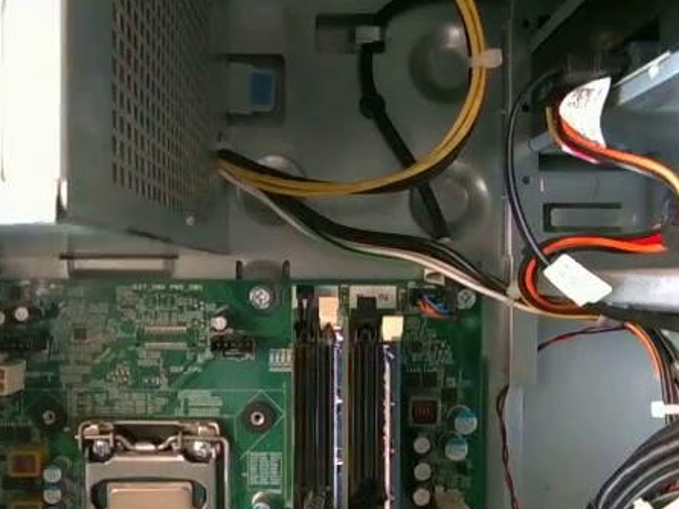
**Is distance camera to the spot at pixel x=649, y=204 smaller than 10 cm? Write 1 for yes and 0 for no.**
0

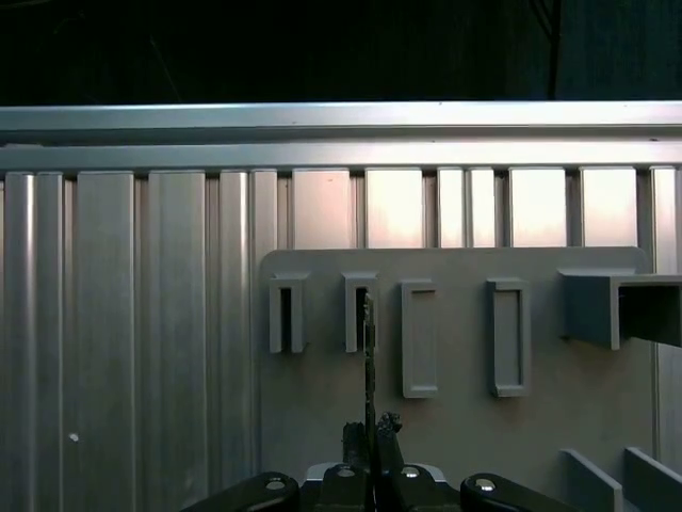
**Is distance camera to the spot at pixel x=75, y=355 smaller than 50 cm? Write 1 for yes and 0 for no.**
1

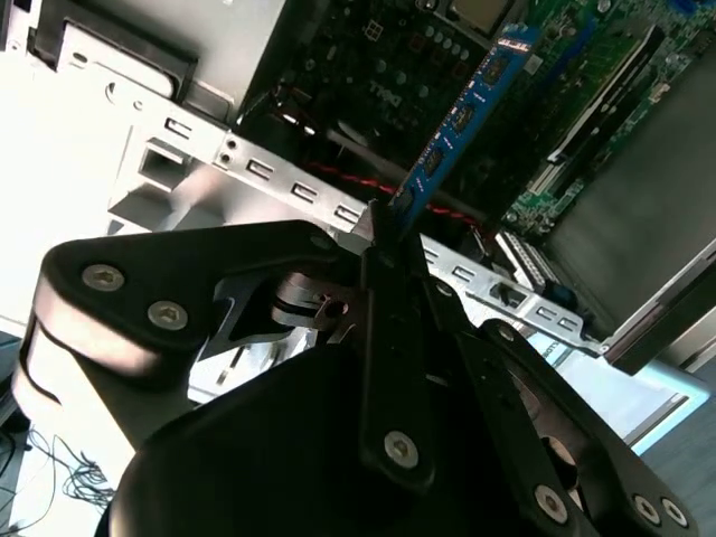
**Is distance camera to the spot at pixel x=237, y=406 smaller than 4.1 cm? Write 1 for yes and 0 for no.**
0

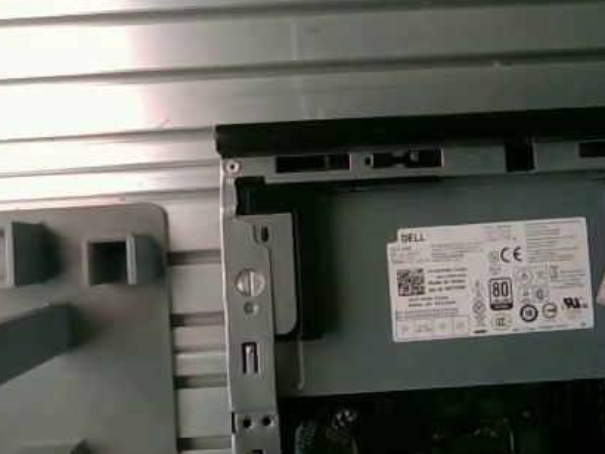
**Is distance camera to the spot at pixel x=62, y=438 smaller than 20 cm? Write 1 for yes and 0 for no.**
0

